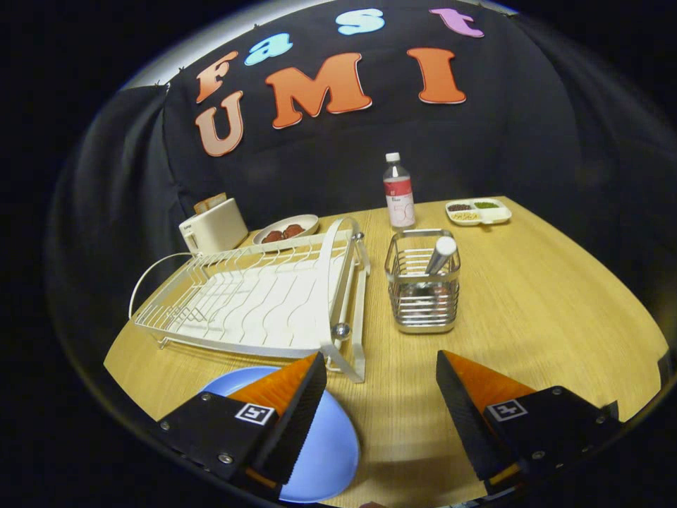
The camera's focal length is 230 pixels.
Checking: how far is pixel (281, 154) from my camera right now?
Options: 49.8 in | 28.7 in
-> 28.7 in
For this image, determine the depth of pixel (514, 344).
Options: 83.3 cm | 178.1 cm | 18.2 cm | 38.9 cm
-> 18.2 cm
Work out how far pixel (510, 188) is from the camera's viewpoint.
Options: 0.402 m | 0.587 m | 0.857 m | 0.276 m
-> 0.587 m
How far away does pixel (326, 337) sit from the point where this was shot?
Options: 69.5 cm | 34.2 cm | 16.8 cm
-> 16.8 cm
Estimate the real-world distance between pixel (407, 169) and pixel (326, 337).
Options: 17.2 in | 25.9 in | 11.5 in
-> 25.9 in
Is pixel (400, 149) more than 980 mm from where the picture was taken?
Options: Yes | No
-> No
